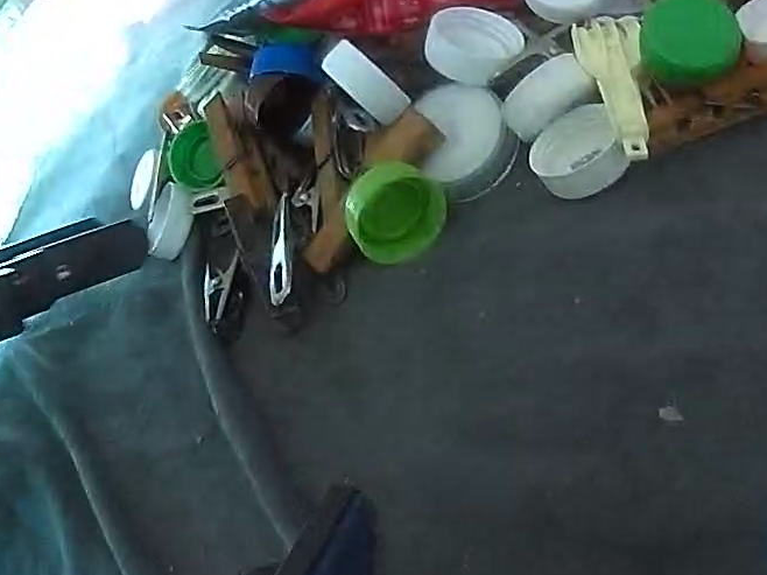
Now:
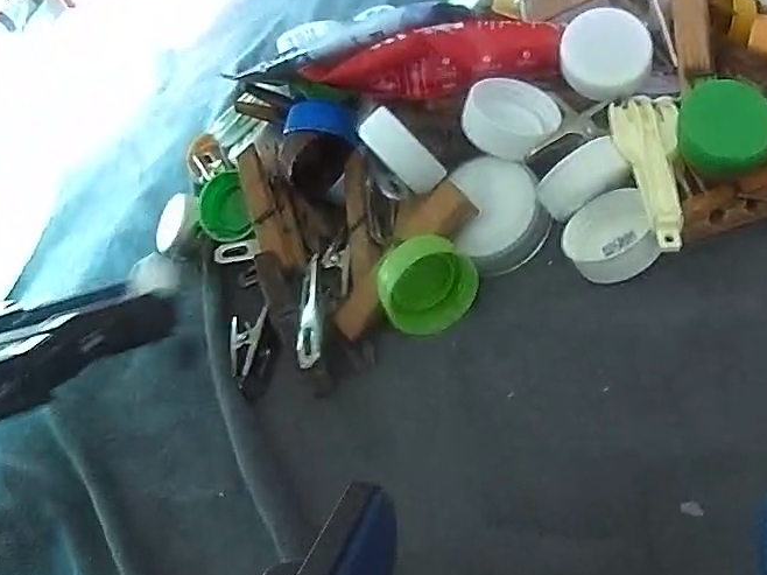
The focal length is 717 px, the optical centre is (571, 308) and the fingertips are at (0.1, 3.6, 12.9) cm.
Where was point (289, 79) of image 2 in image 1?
[254, 27]
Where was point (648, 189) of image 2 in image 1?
[613, 103]
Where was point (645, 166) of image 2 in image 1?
[609, 81]
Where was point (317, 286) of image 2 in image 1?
[287, 224]
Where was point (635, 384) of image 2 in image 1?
[607, 296]
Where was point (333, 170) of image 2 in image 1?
[300, 113]
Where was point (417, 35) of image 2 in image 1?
out of view
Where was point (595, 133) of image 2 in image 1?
[557, 52]
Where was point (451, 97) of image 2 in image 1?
[414, 29]
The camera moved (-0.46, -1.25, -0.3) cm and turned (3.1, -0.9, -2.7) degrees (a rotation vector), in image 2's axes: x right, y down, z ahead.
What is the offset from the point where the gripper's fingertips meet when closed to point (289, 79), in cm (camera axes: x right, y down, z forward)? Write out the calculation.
Match in image 1: (254, 27)
Lens distortion: too large to triangulate
Depth by eye ≈ 25.5 cm
Right of the camera ≈ -11.0 cm
Down from the camera ≈ -9.0 cm
From the fingertips = (right, down, depth) − fingertips = (-11.0, -9.0, 25.5) − (0.1, 3.6, 12.9) = (-11.1, -12.6, 12.6) cm
If I closed now, would that point be between the fingertips? no
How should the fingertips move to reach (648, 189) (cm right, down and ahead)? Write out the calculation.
Match in image 1: (613, 103)
Lens distortion: too large to triangulate
Depth by eye ≈ 20.2 cm
Right of the camera = (x − centre x) × depth / focal length = (648 − 571) × 20.2 / 717 = 2.2 cm
Down from the camera = (y − centre y) × depth / focal length = (189 − 308) × 20.2 / 717 = -3.4 cm
From the fingertips = (right, down, depth) − fingertips = (2.2, -3.4, 20.2) − (0.1, 3.6, 12.9) = (2.1, -7.0, 7.3) cm
If I closed now, would that point be between the fingertips? no
